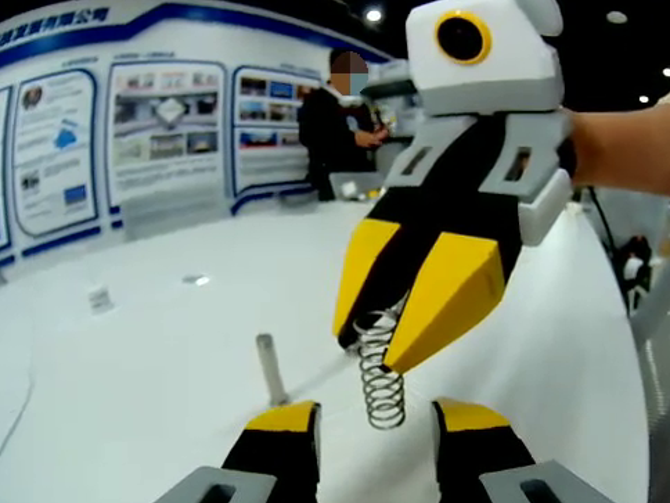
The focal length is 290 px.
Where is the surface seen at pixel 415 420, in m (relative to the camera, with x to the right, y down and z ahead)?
(0.052, 0.115, 0.170)

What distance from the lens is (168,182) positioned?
1.840 m

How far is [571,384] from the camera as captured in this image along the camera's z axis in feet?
0.542

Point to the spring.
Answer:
[382,374]

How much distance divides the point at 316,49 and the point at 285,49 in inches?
14.71

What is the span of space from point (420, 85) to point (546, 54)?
70 mm

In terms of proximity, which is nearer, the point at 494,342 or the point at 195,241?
the point at 494,342

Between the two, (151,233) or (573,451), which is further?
(151,233)

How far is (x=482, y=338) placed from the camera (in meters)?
0.254

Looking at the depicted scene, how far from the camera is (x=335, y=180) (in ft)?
4.881

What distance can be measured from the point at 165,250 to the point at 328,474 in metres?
0.705

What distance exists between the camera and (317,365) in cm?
24.1

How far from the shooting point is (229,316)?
0.330 meters

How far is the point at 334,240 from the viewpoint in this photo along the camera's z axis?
671mm

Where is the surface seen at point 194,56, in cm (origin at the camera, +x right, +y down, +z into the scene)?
(-112.7, -149.3, 170.4)

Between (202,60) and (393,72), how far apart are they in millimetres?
1724

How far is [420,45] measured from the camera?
0.379 ft

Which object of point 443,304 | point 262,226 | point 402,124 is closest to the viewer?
point 443,304
